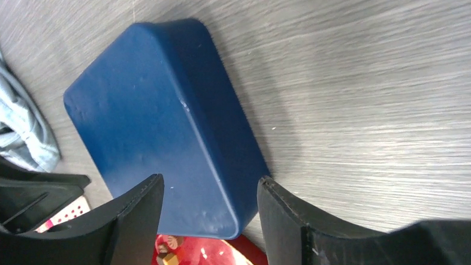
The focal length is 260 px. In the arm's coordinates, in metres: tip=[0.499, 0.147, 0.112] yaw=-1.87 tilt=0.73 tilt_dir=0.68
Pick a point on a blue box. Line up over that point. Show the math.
Blue box: pixel (154, 108)
Where the gripper would land: (277, 125)
Error right in the picture ≈ -0.077 m
Error up in the picture ≈ 0.017 m
Picture right, in the arm's axes = (cos(yaw), sin(yaw)) = (cos(-1.87), sin(-1.87)) = (-0.295, -0.956)
Picture up, in the arm's axes = (-sin(yaw), cos(yaw)) = (0.956, -0.295)
Move = error right × picture right + error up × picture up = -0.077 × (-0.295, -0.956) + 0.017 × (0.956, -0.295) = (0.039, 0.069) m
New position = tip + move = (0.499, 0.147) + (0.039, 0.069) = (0.538, 0.216) m
Distance to move = √(0.039² + 0.069²) = 0.079 m
Lined up before the move (within 0.02 m)? 0.079 ≥ 0.02, so no
